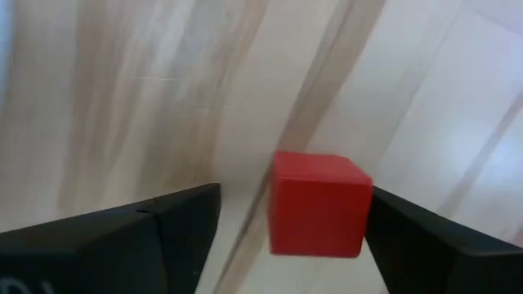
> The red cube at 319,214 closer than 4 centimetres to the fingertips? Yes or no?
yes
